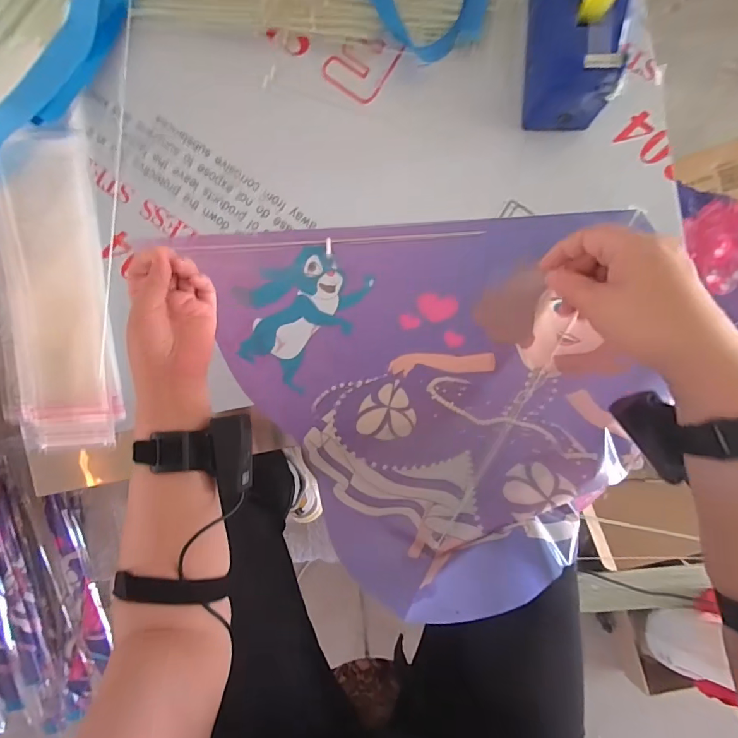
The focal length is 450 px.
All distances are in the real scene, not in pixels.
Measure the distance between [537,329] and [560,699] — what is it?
15.49 inches

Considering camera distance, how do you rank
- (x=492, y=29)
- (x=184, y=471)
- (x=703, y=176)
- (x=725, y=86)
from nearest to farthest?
(x=184, y=471) < (x=492, y=29) < (x=703, y=176) < (x=725, y=86)

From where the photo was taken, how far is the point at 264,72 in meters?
0.526

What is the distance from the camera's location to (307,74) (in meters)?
0.530

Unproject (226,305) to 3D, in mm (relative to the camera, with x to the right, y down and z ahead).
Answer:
(-165, -70, 503)

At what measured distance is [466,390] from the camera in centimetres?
52.6

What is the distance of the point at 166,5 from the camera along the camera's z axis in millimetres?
520

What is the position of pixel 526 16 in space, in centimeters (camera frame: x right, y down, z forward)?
(16.5, -37.7, 54.2)

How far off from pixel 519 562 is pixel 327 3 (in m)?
0.619

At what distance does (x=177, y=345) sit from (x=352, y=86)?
36.4cm

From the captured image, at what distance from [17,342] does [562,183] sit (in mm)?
655

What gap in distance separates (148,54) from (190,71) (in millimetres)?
50

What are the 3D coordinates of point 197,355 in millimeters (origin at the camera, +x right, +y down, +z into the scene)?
(-156, -11, 390)

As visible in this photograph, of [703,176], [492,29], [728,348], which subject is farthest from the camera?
[703,176]

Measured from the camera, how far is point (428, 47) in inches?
20.83

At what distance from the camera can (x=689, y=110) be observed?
3.473 ft

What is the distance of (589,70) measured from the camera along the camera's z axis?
0.455m

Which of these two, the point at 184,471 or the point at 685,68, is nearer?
the point at 184,471

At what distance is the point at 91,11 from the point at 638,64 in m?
0.599

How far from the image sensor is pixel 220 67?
1.716ft

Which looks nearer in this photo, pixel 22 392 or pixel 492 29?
pixel 22 392

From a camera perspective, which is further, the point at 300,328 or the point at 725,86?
the point at 725,86

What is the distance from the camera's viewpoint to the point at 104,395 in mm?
479
